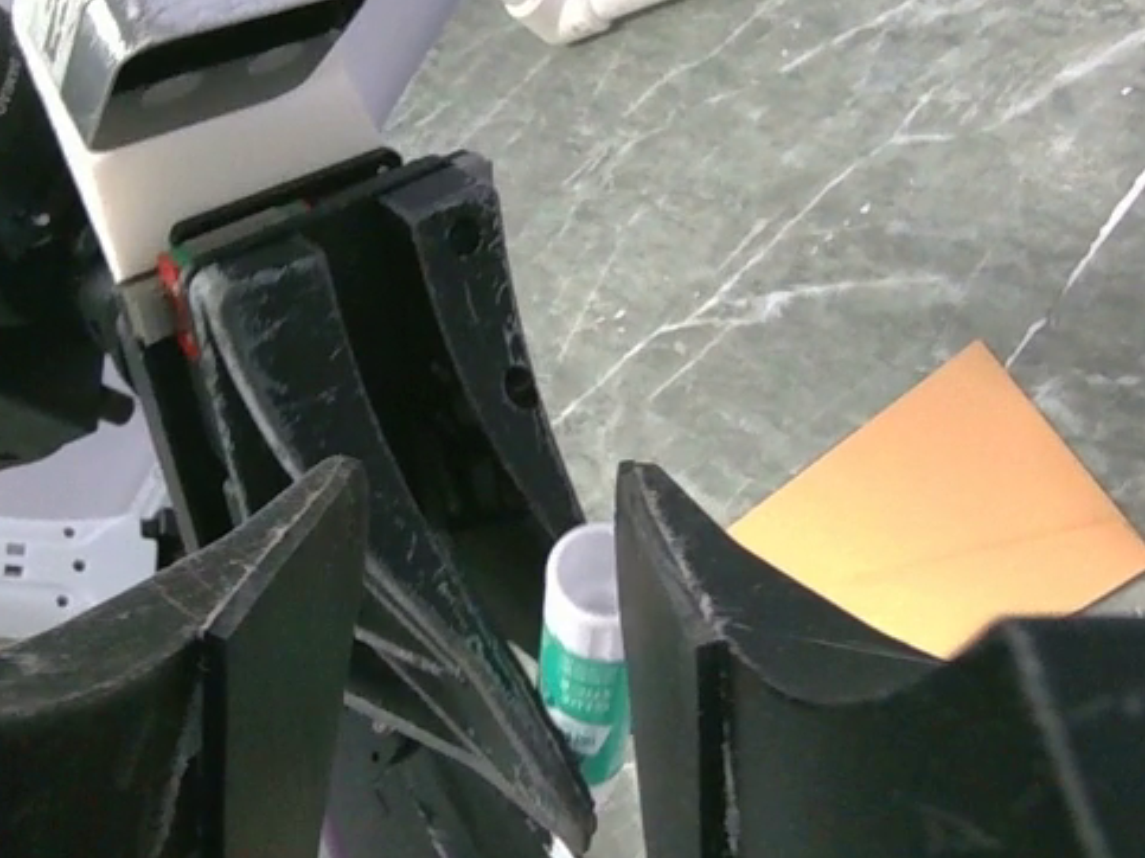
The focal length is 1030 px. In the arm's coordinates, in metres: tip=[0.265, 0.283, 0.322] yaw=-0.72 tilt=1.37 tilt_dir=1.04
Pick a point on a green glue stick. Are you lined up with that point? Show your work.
Green glue stick: pixel (579, 676)
Where the gripper would land if lowered straight down: (1112, 677)
Gap right in the image ≈ -0.016 m
Gap up in the image ≈ -0.022 m
Image right, in the arm's axes = (cos(yaw), sin(yaw)) = (cos(-0.72), sin(-0.72)) = (0.752, -0.659)
Image up, in the arm's axes = (-sin(yaw), cos(yaw)) = (0.659, 0.752)
Move = gap right × image right + gap up × image up = -0.016 × (0.752, -0.659) + (-0.022) × (0.659, 0.752) = (-0.027, -0.006) m
New position = tip + move = (0.265, 0.283) + (-0.027, -0.006) = (0.238, 0.277) m
Distance to move = √((-0.027)² + (-0.006)²) = 0.028 m
Lined up (within 0.02 m)? 0.028 ≥ 0.02, so no
